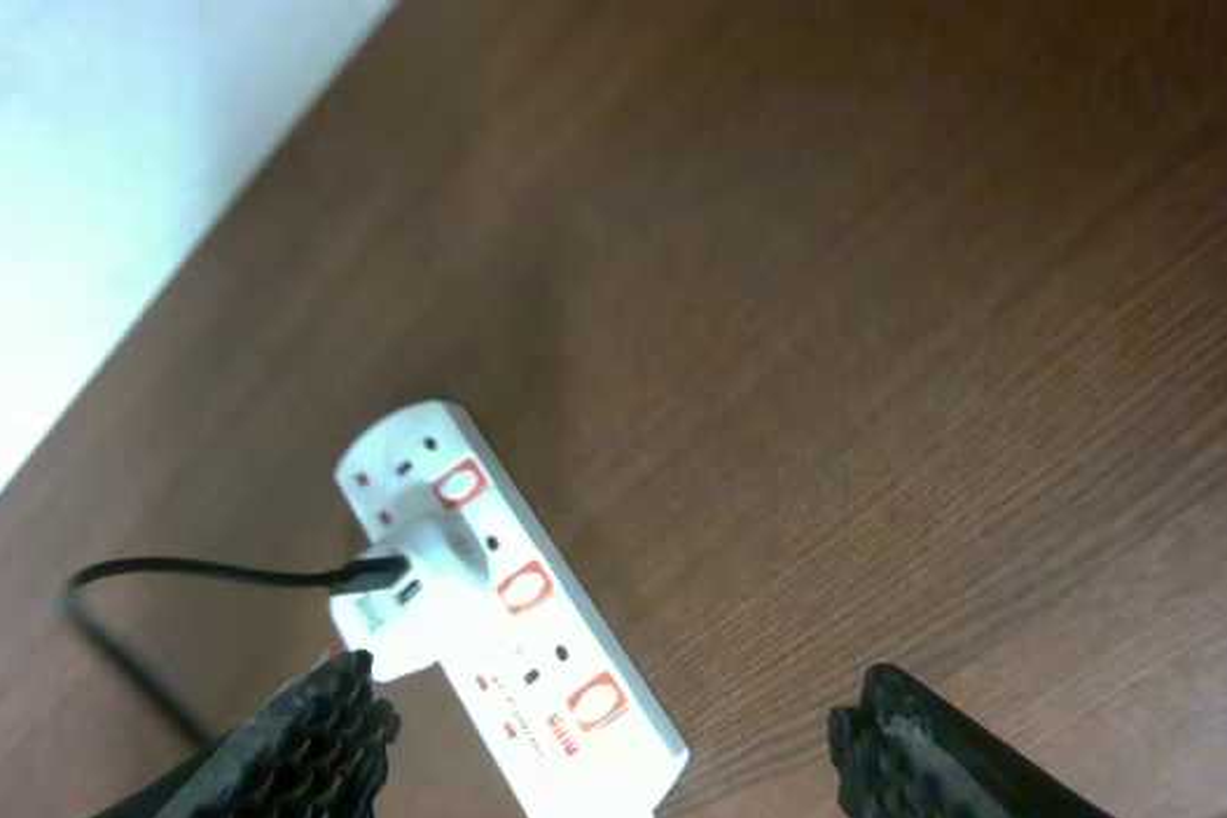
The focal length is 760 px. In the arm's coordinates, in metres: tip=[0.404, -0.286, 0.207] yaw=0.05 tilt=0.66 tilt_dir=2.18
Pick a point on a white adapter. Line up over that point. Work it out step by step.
White adapter: pixel (484, 611)
Spot straight below the gripper: (837, 572)
Offset right in the image ≈ -0.139 m
Offset up in the image ≈ -0.018 m
Image right, in the arm's axes = (cos(yaw), sin(yaw)) = (cos(0.05), sin(0.05)) = (0.999, 0.050)
Image up, in the arm's axes = (-sin(yaw), cos(yaw)) = (-0.050, 0.999)
Move = offset right × image right + offset up × image up = -0.139 × (0.999, 0.050) + (-0.018) × (-0.050, 0.999) = (-0.138, -0.025) m
Goal = tip + move = (0.404, -0.286) + (-0.138, -0.025) = (0.266, -0.311) m
Distance to move = √((-0.138)² + (-0.025)²) = 0.140 m
Lined up before the move (within 0.02 m)? 0.140 ≥ 0.02, so no
